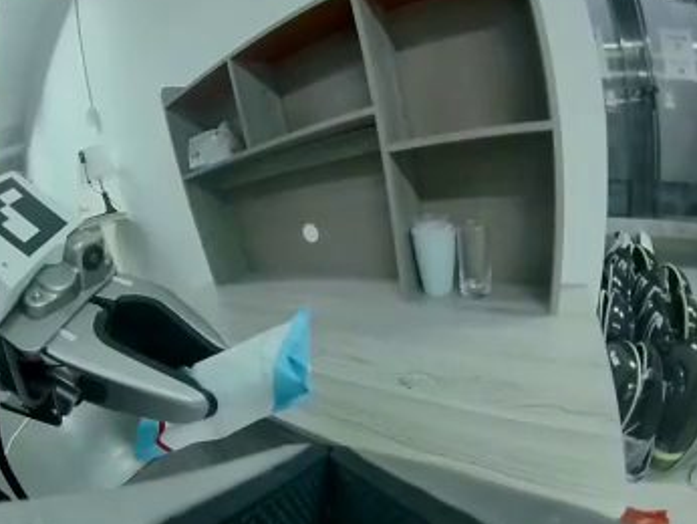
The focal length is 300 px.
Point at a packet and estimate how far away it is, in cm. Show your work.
Location: (248, 365)
Edge pixels: (210, 359), (244, 426)
Apparent size = √((244 − 210)² + (426 − 359)²) = 75 px
True size ≈ 4.4 cm
Depth = focal length × true size ÷ apparent size = 300 × 4.4 ÷ 75 = 17.6 cm
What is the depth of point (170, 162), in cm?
101.5
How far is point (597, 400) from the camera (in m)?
0.254
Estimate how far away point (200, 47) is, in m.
0.720
